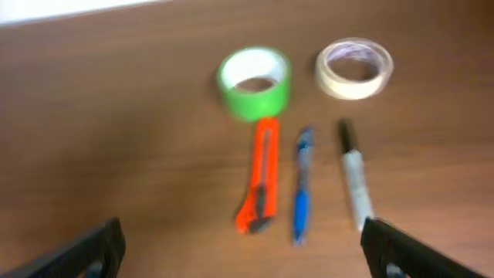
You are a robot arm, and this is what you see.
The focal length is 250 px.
**From the wrist camera's view, if the gripper slides left, is it moving toward or away from the pen at [352, 155]?**
Away from

**Scanning the picture right to left like Arabic text, which would you reach first, the pen at [352, 155] or the tape roll at [258, 62]?**
The pen

